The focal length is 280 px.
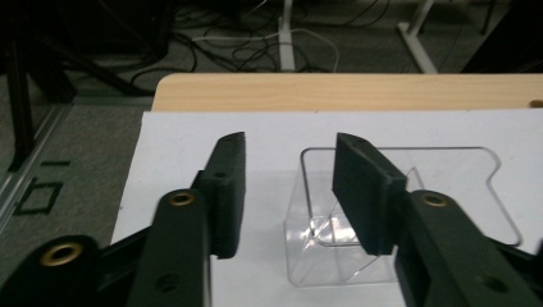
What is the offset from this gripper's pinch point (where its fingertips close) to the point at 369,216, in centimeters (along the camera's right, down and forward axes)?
(2.1, 1.2, -2.6)

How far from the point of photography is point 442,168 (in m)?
0.20

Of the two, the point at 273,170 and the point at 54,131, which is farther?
the point at 54,131

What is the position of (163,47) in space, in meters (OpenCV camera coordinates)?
(-0.517, -0.506, 1.321)

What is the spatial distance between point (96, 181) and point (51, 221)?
17.2 cm

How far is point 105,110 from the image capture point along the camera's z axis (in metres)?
1.15

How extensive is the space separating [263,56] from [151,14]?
22.14 inches

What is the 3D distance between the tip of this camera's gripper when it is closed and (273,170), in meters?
0.17

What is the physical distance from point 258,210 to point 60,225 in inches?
35.22

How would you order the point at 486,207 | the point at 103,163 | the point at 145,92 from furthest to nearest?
1. the point at 145,92
2. the point at 103,163
3. the point at 486,207

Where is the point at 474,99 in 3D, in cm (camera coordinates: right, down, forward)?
(29.4, -7.9, 40.0)

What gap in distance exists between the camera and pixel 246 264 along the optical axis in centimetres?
22.8

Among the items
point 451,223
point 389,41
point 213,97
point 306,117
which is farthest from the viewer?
point 389,41

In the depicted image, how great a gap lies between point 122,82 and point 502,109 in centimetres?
122.2

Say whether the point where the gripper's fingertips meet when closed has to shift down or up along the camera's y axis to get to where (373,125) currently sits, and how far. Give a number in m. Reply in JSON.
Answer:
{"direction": "up", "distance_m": 0.040}

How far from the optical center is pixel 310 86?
391 millimetres

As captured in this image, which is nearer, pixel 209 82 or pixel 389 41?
pixel 209 82

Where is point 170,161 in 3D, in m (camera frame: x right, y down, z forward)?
(-0.102, 0.008, 0.280)

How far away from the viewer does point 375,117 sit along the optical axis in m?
0.34

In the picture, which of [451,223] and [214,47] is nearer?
[451,223]

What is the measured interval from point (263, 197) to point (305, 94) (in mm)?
178

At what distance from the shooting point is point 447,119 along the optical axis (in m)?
0.34

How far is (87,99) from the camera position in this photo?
1176 mm

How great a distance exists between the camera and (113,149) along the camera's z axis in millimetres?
1038

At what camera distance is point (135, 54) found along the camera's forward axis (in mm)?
1343

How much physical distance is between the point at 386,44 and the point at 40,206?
173.0cm

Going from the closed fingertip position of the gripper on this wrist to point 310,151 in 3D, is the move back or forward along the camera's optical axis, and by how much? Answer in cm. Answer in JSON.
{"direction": "forward", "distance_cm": 5.5}
